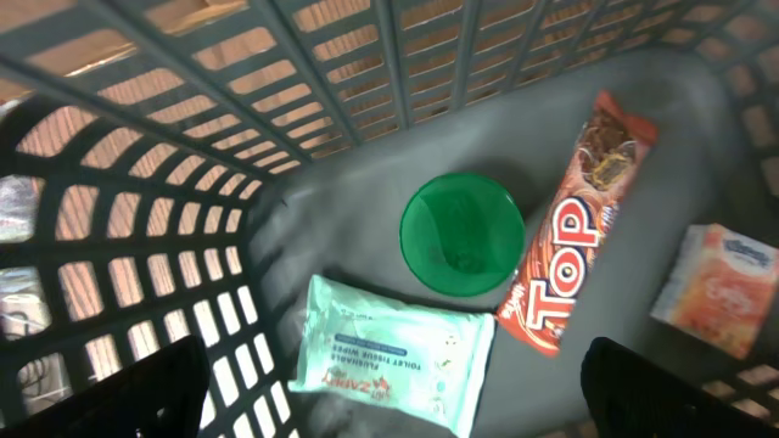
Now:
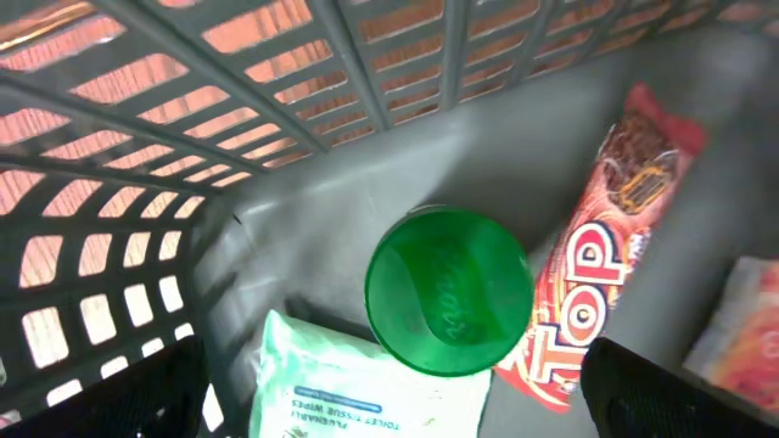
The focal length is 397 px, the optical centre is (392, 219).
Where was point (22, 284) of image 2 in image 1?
[150, 232]
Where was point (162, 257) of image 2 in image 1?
[228, 230]
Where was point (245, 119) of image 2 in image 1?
[312, 112]
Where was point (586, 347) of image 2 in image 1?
[570, 299]
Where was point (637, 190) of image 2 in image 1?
[605, 171]
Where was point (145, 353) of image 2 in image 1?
[220, 302]
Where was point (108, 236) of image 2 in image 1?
[198, 205]
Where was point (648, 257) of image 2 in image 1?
[616, 226]
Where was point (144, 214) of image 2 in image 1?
[221, 191]
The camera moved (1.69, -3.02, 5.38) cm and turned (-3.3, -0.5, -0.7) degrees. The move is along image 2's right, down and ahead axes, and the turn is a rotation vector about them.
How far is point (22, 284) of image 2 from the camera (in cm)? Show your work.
In image 1: (150, 232)
Lens distortion: small
With the camera's turn undone = (150, 232) rotated by (3.3, 0.5, 0.7) degrees = (155, 206)
Disparity in x = 155 - 22 = 133 px
Pixels from centre = 155 - 392 = -237 px
Depth = (focal length * move right - pixels from centre * move ahead) / disparity = (397 * 1.69 - (-237) * 5.38) / 133 = (670.93 - (-1275.06)) / 133 = 1945.99 / 133 = 14.6 cm
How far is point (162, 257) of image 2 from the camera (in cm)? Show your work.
In image 1: (228, 230)
Lens distortion: small
With the camera's turn undone = (228, 230) rotated by (3.3, 0.5, 0.7) degrees = (232, 205)
Disparity in x = 232 - 162 = 70 px
Pixels from centre = 232 - 392 = -160 px
Depth = (focal length * move right - pixels from centre * move ahead) / disparity = (397 * 1.69 - (-160) * 5.38) / 70 = (670.93 - (-860.8)) / 70 = 1531.73 / 70 = 21.9 cm
